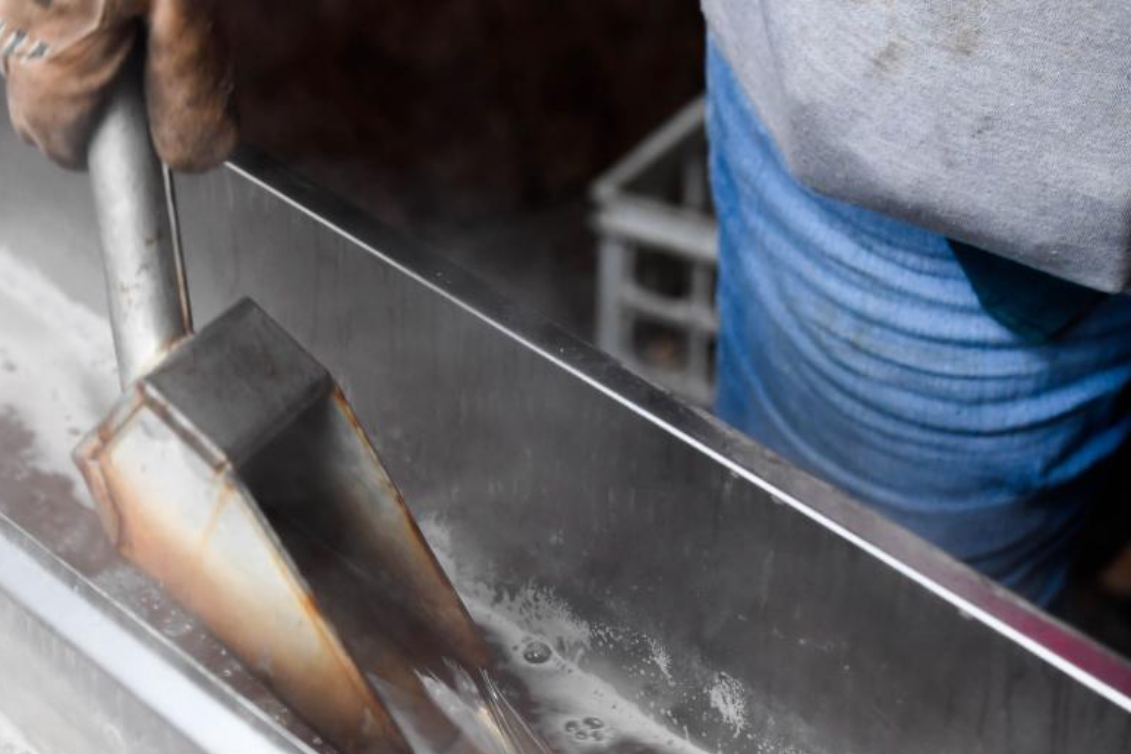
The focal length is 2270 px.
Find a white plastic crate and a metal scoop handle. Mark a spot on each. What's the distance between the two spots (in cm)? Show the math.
White plastic crate: at (661, 259), depth ~ 206.7 cm
Metal scoop handle: at (136, 233), depth ~ 116.1 cm
Offset across the image ~ 36.8 cm
Depth offset = 206.7 - 116.1 = 90.6 cm
Distance = sqrt(offset across the image**2 + depth offset**2) = sqrt(36.8**2 + 90.6**2) = 97.8 cm
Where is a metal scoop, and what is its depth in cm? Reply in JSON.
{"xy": [298, 539], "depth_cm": 119.4}
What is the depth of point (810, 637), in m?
1.21
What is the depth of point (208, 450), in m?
1.11
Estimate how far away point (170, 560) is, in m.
1.16
